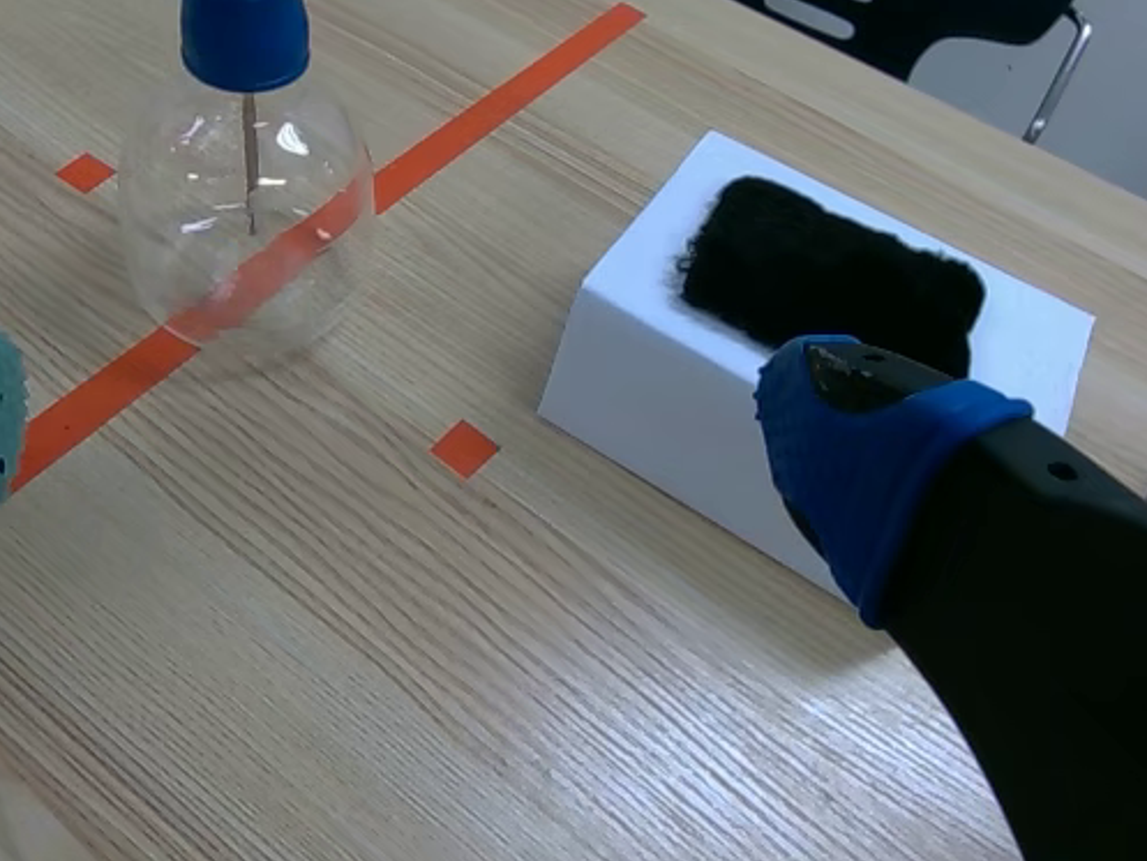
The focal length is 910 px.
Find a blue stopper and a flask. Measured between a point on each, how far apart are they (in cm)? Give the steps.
Blue stopper: at (245, 31), depth ≈ 26.8 cm
Flask: at (245, 169), depth ≈ 29.2 cm
Offset in the image plane ≈ 3.7 cm
Depth offset = 29.2 - 26.8 = 2.4 cm
Straight-line distance = √(offset in the image plane² + depth offset²) = √(3.7² + 2.4²) = 4.4 cm
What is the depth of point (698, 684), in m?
0.296
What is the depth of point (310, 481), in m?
0.324
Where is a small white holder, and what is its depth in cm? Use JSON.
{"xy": [651, 384], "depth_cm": 30.3}
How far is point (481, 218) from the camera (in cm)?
42.2
